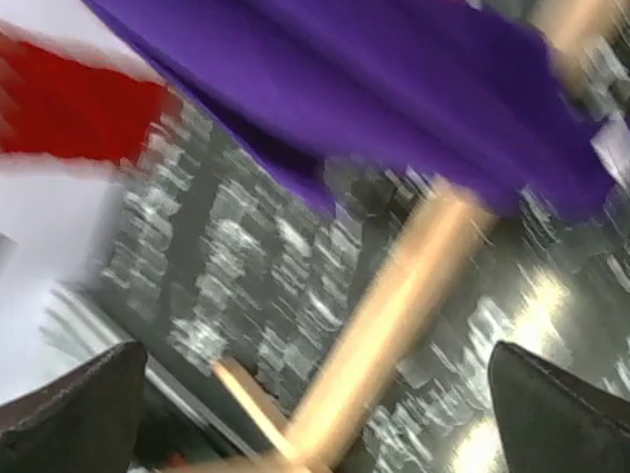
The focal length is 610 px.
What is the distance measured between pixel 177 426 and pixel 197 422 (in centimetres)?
2.9

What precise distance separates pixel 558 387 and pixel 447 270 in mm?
350

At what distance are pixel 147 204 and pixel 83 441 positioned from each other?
0.632 metres

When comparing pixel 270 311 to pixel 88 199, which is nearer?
pixel 270 311

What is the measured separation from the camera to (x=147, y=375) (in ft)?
2.231

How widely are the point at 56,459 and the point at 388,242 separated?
41.0 cm

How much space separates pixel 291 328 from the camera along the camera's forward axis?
549mm

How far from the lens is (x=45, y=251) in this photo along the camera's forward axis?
804 millimetres

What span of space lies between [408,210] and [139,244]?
14.57 inches

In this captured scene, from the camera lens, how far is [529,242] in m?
0.418

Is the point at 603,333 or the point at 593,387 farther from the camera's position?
the point at 603,333

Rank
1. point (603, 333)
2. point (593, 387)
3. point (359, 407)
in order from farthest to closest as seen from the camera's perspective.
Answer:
point (359, 407), point (603, 333), point (593, 387)

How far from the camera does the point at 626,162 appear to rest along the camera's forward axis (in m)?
0.376

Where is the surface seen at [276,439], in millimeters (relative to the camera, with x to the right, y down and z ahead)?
(-34, 180, 523)

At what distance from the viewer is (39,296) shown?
827 mm

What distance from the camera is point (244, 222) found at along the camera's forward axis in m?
0.606

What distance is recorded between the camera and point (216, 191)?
25.20 inches

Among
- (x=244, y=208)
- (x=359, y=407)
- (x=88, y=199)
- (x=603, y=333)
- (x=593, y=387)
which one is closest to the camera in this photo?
(x=593, y=387)

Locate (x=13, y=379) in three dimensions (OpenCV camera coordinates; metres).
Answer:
(-0.430, 0.204, 0.848)

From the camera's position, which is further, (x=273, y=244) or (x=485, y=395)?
(x=273, y=244)

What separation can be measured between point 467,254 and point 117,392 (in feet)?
1.167

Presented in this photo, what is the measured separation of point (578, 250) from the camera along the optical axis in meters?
0.396

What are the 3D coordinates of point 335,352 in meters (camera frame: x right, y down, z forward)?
(0.017, 0.099, 0.512)
